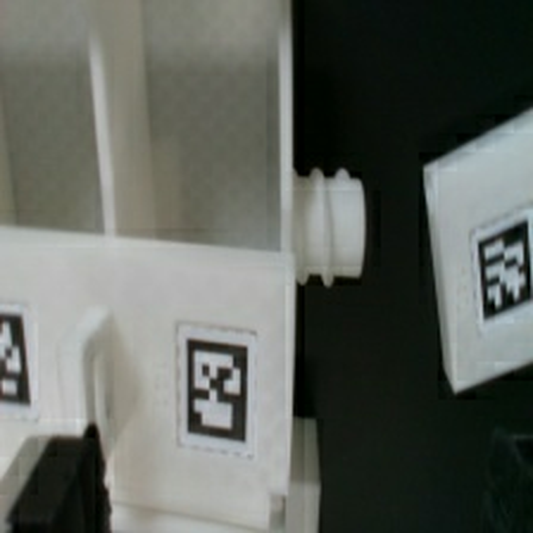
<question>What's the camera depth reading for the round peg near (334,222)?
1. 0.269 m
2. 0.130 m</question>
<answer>2</answer>
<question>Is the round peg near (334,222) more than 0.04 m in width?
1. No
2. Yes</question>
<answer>1</answer>
